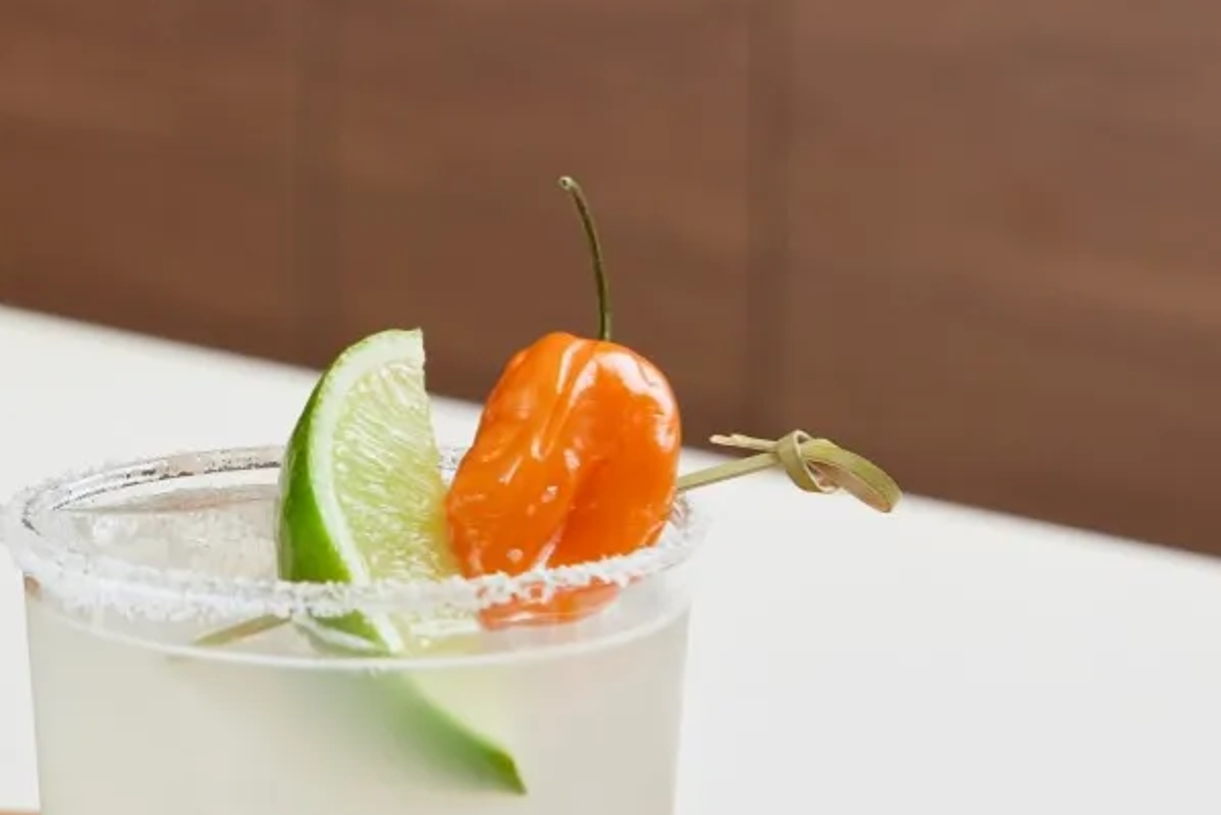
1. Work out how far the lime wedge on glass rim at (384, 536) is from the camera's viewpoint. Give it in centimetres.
80.7 cm.
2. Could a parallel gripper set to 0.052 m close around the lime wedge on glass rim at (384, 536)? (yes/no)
Yes.
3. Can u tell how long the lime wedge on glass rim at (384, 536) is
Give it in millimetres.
62 mm.
